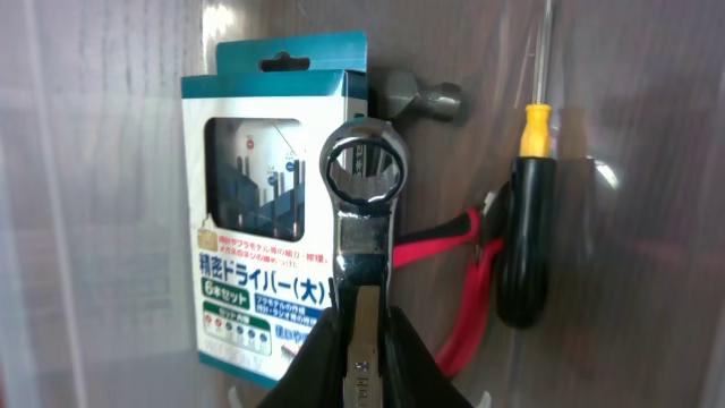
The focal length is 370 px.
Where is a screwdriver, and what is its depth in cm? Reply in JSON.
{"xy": [522, 285], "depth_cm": 16.5}
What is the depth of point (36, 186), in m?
0.18
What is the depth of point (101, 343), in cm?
19.9
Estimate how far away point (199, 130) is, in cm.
15.1
